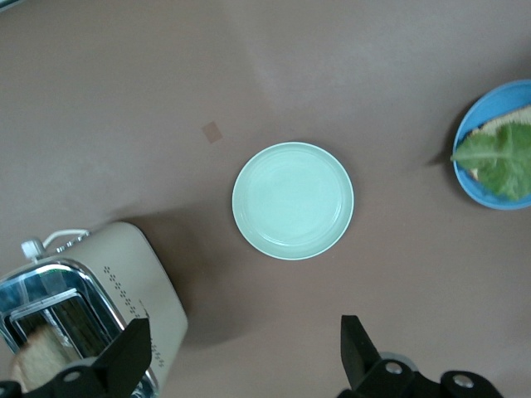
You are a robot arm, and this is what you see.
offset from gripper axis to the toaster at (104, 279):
left: 20.2 centimeters and down: 5.9 centimeters
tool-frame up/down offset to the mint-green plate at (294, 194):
up: 4.3 centimeters
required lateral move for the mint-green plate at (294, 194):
right
